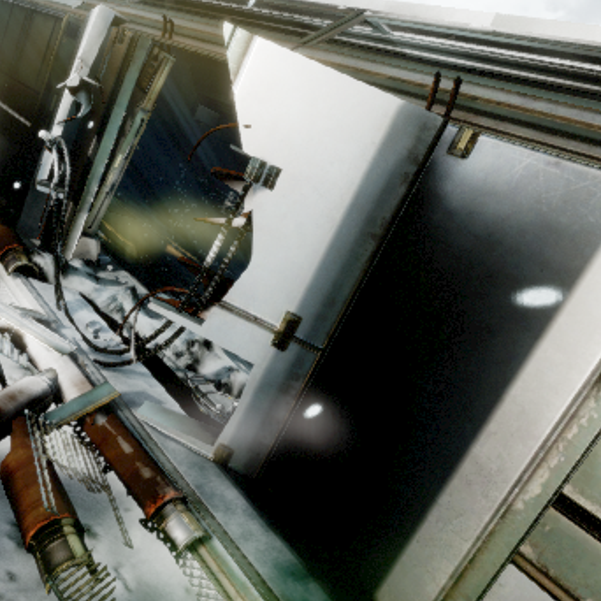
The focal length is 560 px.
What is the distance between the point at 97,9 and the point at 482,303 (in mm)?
4318

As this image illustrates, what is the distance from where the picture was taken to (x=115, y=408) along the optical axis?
4.05 metres

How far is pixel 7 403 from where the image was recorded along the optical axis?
3.43 m

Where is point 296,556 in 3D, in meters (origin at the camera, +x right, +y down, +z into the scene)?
(-0.05, 1.59, 3.50)

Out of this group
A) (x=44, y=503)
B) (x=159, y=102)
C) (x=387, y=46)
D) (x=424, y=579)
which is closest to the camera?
(x=44, y=503)

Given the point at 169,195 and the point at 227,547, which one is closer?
the point at 227,547

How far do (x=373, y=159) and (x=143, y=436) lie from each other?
2412 mm

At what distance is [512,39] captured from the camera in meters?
4.50

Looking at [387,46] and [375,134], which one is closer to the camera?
[375,134]

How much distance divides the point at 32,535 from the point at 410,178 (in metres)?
2.92

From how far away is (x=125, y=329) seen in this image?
17.6ft

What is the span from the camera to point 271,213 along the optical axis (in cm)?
365

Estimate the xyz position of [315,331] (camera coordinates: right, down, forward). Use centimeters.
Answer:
(7, 20, 379)

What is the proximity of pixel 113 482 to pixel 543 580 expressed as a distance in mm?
2529

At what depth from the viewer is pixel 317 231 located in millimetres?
3663

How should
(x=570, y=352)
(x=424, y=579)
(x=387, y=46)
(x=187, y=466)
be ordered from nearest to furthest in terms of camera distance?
(x=570, y=352), (x=424, y=579), (x=187, y=466), (x=387, y=46)

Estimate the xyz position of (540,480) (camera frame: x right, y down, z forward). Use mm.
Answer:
(1166, 906, 3040)

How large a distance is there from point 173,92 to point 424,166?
14.3 m

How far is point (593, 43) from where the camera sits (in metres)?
5.90

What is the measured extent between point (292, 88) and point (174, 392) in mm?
2623

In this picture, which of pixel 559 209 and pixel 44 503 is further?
pixel 559 209

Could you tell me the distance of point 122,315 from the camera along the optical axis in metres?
5.59

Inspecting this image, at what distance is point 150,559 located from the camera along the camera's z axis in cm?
314
